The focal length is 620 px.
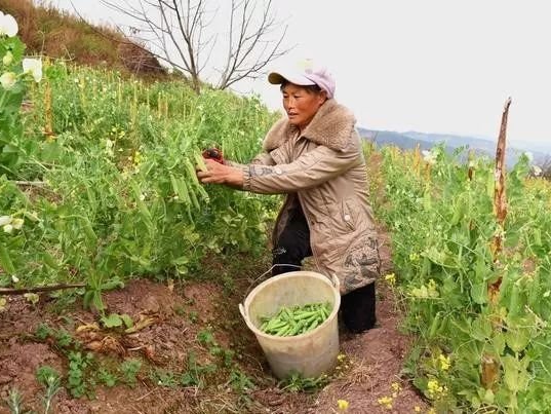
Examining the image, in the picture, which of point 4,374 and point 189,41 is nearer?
point 4,374

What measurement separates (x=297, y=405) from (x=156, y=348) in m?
0.66

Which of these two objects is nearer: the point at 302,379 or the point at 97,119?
the point at 302,379

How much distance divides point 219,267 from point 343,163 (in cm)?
90

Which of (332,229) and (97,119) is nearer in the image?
(332,229)

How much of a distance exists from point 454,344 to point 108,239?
1.38 metres

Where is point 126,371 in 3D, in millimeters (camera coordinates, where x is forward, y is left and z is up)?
(2236, 537, -593)

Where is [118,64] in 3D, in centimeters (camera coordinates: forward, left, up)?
(1244, 316, 287)

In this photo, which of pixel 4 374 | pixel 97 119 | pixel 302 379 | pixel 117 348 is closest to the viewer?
pixel 4 374

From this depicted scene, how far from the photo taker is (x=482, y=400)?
2.22 metres

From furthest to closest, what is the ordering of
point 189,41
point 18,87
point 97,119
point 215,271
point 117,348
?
point 189,41 > point 97,119 > point 215,271 > point 117,348 > point 18,87

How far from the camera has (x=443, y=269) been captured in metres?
2.21

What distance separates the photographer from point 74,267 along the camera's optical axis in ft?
8.36

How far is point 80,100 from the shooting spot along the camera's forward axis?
16.4ft

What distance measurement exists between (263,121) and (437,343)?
3218 millimetres

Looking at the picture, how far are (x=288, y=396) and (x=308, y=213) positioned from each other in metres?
0.89

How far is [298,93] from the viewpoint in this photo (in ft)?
9.76

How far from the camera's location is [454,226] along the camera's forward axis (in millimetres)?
2171

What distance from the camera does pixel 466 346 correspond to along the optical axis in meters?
2.27

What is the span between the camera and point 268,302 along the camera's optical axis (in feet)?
9.88

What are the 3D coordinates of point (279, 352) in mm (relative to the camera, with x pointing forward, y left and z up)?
(2689, -17, -628)

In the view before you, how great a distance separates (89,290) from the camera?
7.72 ft

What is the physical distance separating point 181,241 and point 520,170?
56.3 inches
